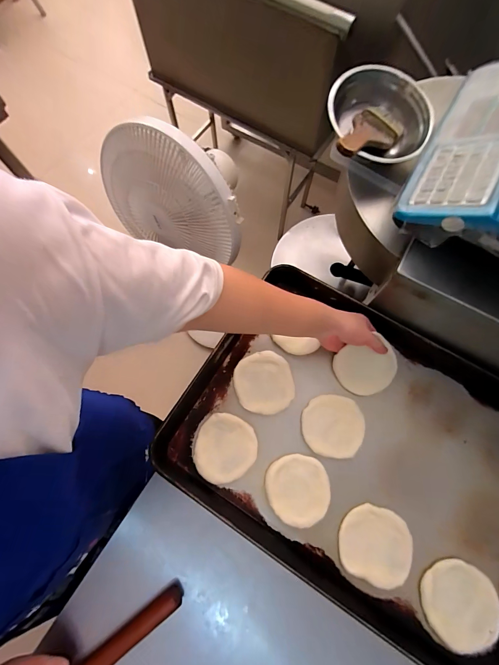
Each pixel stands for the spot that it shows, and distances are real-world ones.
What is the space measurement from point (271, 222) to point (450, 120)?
3.303 feet

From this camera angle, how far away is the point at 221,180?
0.539 m

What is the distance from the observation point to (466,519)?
1.546 ft

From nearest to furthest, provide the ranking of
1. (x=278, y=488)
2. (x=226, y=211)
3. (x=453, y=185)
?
1. (x=453, y=185)
2. (x=278, y=488)
3. (x=226, y=211)

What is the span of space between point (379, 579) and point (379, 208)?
57.2 centimetres

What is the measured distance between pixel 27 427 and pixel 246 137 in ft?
5.881

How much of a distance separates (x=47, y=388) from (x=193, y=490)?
1.016 ft

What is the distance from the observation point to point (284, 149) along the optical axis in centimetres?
107.3

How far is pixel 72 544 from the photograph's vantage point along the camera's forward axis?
343 millimetres

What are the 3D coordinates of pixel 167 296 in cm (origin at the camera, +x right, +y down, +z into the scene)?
(-7.9, -3.5, 29.6)

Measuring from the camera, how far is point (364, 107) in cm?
49.8

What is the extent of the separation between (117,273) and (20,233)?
0.072 meters

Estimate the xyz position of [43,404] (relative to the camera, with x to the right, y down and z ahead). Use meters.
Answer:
(-0.147, 0.051, 0.219)

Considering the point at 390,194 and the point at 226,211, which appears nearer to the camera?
the point at 390,194

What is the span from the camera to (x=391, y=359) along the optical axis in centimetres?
52.5

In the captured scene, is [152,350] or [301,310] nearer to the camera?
[301,310]

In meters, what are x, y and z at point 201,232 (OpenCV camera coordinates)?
(-0.096, -0.203, 0.621)

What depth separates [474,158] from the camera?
1.314 feet

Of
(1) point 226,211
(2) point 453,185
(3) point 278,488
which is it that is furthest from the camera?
(1) point 226,211

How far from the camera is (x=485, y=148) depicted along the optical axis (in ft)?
1.307

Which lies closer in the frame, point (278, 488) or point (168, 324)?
point (168, 324)

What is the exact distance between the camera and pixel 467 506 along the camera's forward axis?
0.476 metres

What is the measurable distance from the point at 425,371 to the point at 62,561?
584mm
